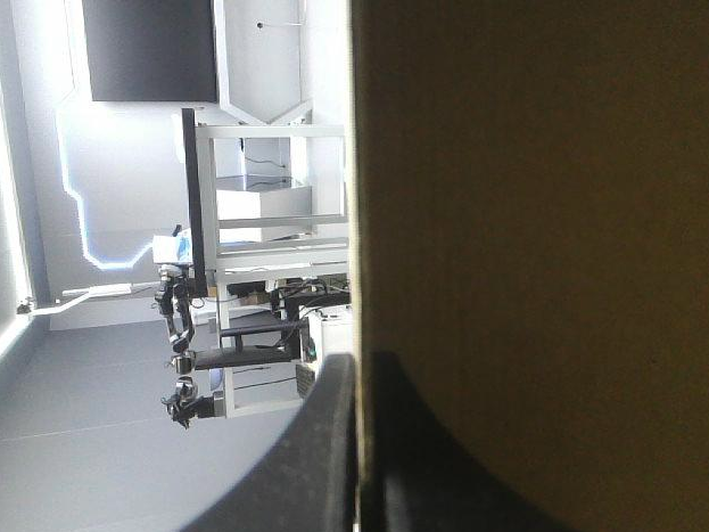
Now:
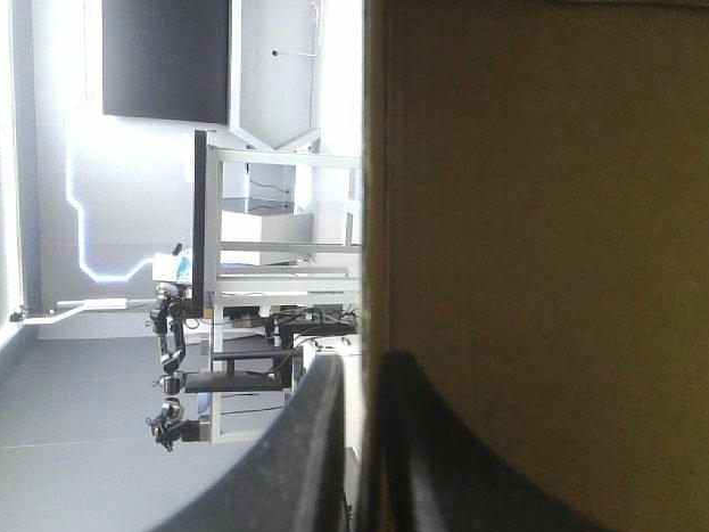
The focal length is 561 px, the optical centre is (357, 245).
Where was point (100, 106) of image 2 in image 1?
[89, 93]
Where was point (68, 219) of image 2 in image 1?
[68, 210]
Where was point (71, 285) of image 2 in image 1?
[76, 274]
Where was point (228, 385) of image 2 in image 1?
[238, 360]
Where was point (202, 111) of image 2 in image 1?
[191, 90]
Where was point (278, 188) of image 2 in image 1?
[274, 163]
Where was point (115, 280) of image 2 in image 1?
[120, 267]
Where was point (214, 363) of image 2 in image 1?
[223, 340]
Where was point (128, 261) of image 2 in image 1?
[130, 247]
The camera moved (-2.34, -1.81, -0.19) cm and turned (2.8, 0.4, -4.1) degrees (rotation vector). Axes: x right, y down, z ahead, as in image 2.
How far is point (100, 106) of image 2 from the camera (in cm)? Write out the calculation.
In image 1: (89, 93)
Lens distortion: small
With the camera's turn undone = (89, 93) rotated by (-2.8, -0.4, 4.1) degrees = (98, 103)
Shift in y = 103 - 106 = -3 px, too small to triangulate
Depth ≈ 449.1 cm
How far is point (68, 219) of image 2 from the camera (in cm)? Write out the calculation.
In image 1: (68, 210)
Lens distortion: small
With the camera's turn undone = (68, 210) rotated by (-2.8, -0.4, 4.1) degrees = (66, 217)
Shift in x = 66 - 68 = -2 px, too small to triangulate
Depth ≈ 463.2 cm
